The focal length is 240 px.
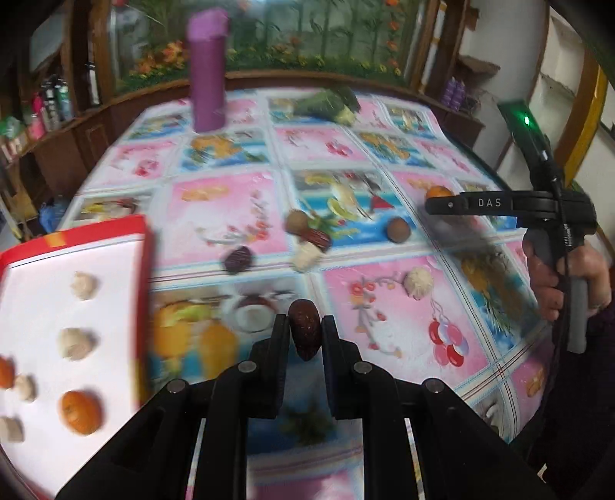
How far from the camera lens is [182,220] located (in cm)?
21.3

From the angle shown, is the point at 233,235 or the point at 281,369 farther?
the point at 233,235

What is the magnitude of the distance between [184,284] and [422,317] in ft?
0.641

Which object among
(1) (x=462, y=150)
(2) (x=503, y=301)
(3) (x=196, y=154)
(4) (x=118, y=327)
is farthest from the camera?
(1) (x=462, y=150)

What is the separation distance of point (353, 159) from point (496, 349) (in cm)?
30.1

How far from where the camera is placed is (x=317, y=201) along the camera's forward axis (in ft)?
0.814

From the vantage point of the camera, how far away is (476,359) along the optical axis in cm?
15.1

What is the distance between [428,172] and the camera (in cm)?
33.4

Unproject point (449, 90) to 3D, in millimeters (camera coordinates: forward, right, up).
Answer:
(986, 903, 1064)

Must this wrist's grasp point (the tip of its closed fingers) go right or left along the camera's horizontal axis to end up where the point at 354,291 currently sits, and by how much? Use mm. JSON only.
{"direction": "right", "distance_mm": 39}

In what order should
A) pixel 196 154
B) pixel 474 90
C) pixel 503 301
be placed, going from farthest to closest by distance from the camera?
1. pixel 474 90
2. pixel 196 154
3. pixel 503 301

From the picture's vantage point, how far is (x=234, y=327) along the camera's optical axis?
0.512ft

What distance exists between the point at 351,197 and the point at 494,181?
42.3cm

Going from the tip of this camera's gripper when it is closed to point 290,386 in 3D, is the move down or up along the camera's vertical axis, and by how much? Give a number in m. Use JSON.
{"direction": "down", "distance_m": 0.045}

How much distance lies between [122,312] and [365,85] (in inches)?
56.08

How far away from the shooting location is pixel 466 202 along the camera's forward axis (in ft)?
0.502

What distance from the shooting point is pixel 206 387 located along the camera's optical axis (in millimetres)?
72

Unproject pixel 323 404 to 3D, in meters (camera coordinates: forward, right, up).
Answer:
(0.130, 0.012, -0.091)

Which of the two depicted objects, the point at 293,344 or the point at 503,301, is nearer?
the point at 293,344

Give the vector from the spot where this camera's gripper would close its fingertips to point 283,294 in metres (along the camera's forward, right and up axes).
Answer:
(0.047, -0.016, 0.009)

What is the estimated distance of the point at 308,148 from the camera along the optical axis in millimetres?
325

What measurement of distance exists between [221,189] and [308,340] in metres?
0.200

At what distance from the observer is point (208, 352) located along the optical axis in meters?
0.142

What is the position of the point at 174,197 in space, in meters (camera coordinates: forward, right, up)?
(0.233, -0.148, 0.072)

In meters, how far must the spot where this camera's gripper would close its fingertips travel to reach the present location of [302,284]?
0.056

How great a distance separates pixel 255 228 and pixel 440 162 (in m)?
0.383

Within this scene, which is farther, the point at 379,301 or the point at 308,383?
the point at 379,301
